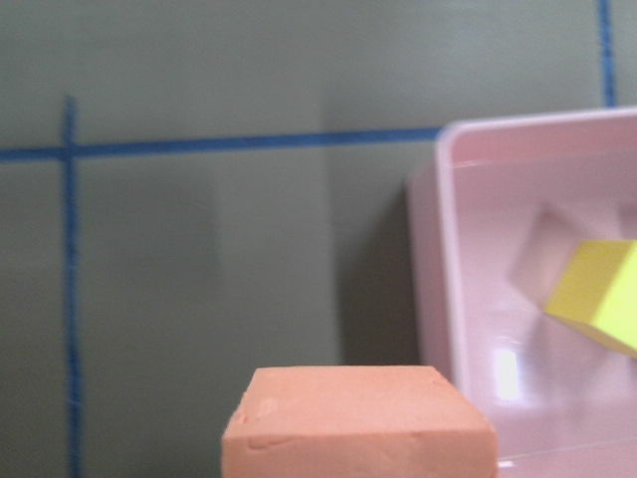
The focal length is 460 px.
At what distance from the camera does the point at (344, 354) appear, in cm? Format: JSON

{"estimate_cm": 33.5}

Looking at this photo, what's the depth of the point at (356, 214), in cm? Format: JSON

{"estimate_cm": 33.7}

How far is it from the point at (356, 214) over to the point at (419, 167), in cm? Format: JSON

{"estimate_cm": 5.7}

